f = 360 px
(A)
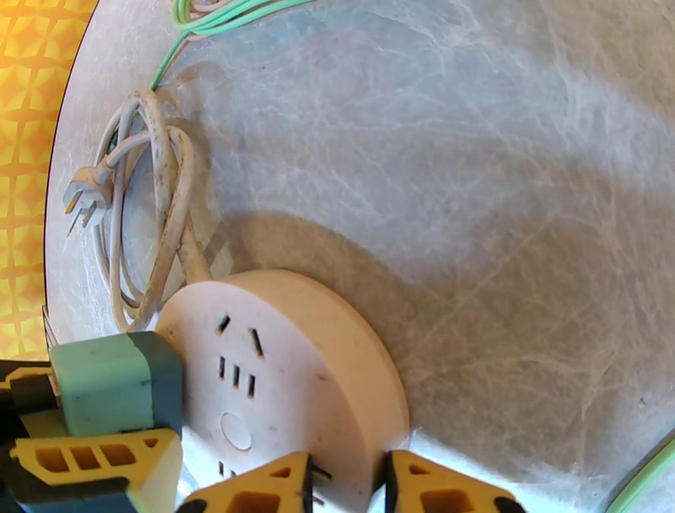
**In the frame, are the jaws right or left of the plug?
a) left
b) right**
b)

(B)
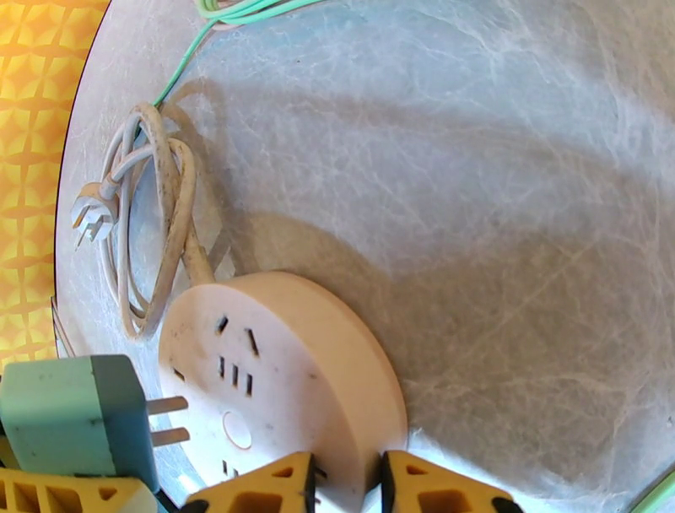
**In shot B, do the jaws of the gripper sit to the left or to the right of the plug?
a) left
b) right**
b)

